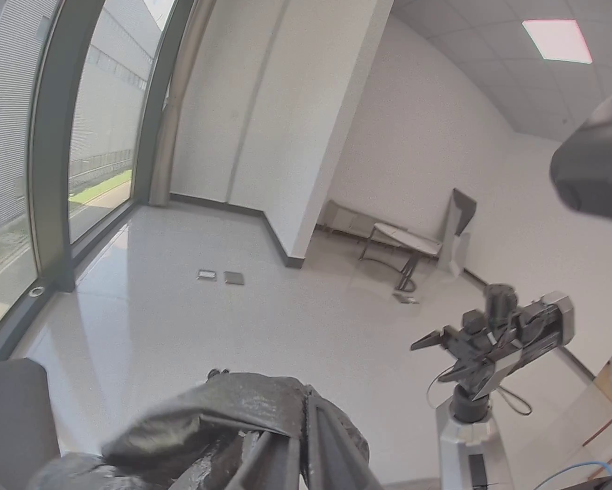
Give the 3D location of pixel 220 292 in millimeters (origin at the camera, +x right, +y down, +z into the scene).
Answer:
(-467, 252, 1250)

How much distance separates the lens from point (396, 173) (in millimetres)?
3088

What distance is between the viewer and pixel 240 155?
2450 millimetres

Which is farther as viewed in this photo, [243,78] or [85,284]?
[243,78]

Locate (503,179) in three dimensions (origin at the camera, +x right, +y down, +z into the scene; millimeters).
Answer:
(3584, -1285, 3635)

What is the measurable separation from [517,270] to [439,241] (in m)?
1.420

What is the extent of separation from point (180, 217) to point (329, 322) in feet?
5.306

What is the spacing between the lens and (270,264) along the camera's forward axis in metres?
1.779

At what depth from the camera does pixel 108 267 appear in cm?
107.6

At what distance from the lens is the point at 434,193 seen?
133.91 inches

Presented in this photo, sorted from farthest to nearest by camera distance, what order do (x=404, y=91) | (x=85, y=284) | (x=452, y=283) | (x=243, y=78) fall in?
(x=452, y=283) → (x=404, y=91) → (x=243, y=78) → (x=85, y=284)

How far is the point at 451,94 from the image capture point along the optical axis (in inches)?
114.54

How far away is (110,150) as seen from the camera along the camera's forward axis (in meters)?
1.343

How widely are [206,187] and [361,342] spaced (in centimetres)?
218.1

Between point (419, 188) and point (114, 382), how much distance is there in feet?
12.345

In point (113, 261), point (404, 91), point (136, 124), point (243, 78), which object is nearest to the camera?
point (113, 261)

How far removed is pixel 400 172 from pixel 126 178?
3.125 metres

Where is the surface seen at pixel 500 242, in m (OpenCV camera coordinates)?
(3.377, -0.132, 3.534)

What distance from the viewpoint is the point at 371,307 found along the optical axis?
5.516 feet

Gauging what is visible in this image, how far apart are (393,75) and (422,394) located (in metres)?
3.320

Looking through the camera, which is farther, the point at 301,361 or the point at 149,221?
the point at 149,221

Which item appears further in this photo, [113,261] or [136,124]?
[136,124]

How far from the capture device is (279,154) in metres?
2.517
